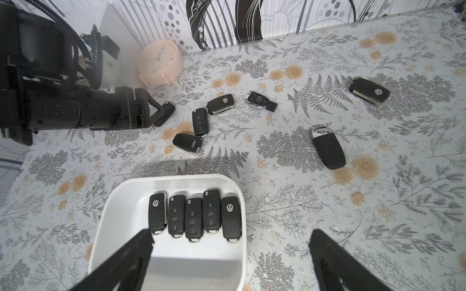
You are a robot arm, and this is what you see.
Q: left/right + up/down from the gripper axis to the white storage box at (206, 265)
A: 42mm to the left, 204mm down
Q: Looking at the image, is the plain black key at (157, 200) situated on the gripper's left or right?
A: Left
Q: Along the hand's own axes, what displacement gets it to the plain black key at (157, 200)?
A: 144mm to the left, 145mm down, 177mm forward
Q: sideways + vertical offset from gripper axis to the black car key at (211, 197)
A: 38mm to the left, 127mm down
